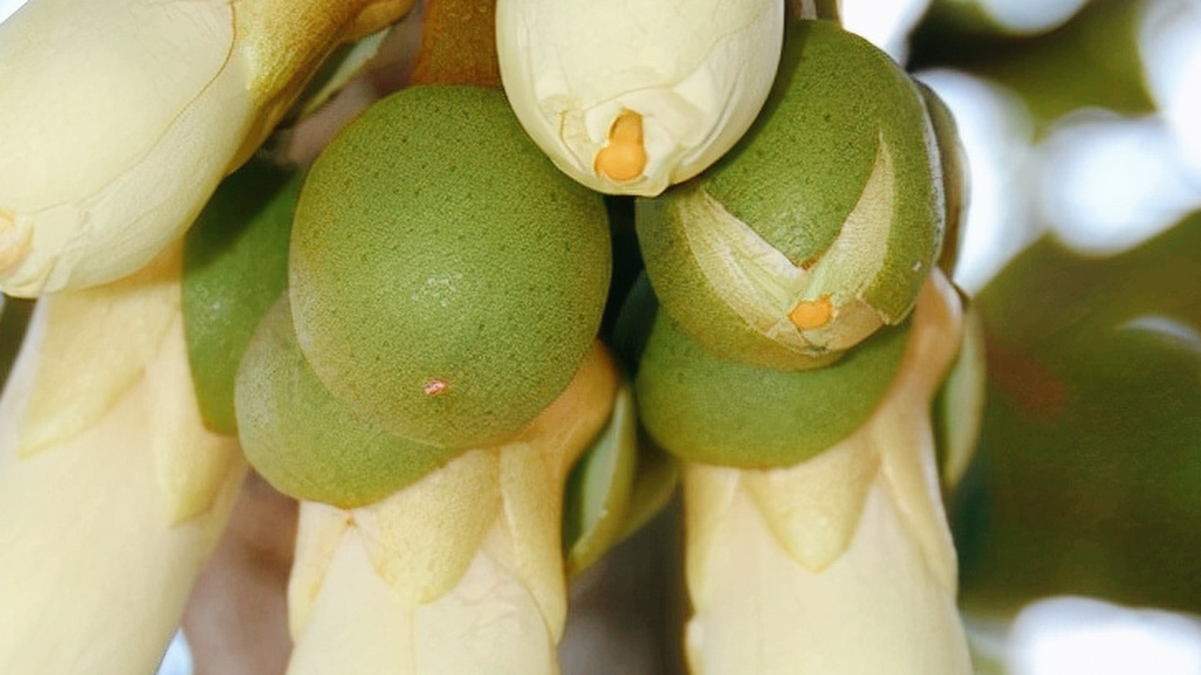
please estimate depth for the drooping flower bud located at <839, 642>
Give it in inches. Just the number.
8.0
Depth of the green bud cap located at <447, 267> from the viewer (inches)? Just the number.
7.3
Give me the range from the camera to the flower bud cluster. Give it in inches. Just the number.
7.3
